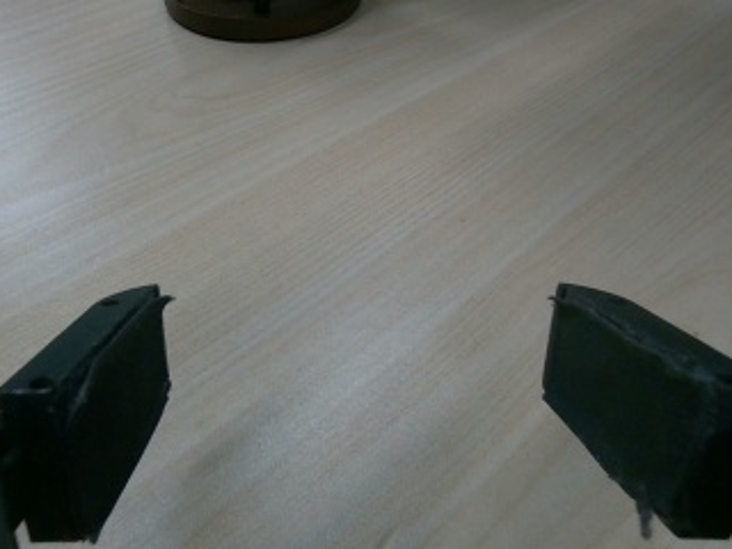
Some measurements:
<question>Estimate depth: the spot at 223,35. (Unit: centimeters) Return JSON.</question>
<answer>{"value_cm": 23.3}</answer>
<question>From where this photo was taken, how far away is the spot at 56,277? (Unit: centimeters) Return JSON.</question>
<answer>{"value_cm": 14.0}</answer>
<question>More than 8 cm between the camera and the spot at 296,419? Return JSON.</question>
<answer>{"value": true}</answer>
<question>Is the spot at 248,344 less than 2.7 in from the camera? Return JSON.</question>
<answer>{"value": false}</answer>
